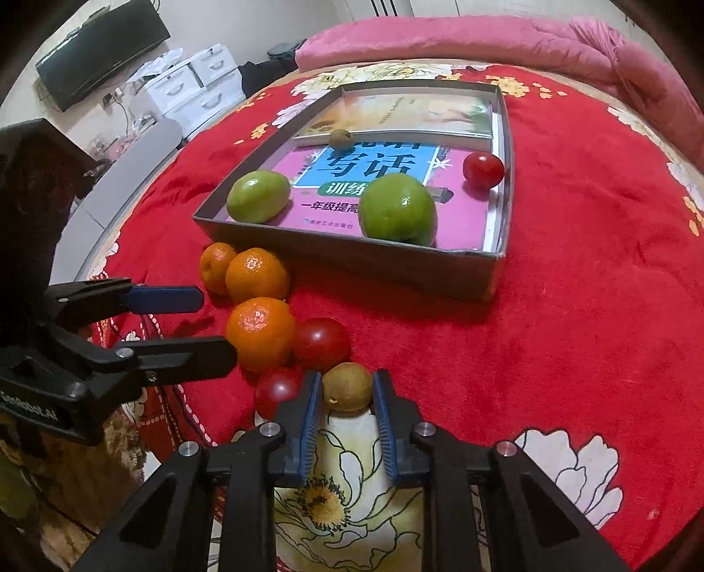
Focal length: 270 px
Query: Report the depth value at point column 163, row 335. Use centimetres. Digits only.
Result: 18.5
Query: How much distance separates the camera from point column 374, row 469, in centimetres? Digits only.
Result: 10.6
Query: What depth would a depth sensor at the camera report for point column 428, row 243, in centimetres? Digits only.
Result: 13.0
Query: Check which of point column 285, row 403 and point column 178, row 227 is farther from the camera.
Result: point column 178, row 227
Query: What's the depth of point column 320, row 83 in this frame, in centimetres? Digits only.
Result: 37.5
